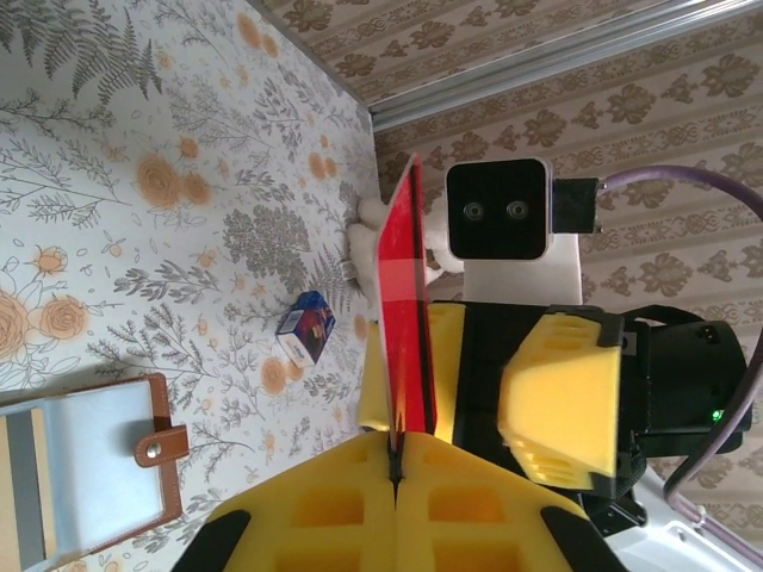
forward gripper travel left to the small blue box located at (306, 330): 370 mm
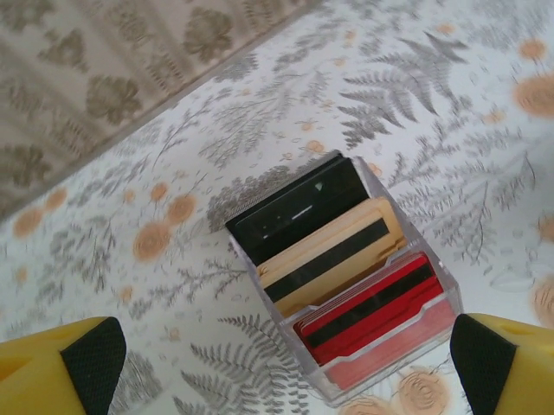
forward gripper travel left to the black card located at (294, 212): 125 mm
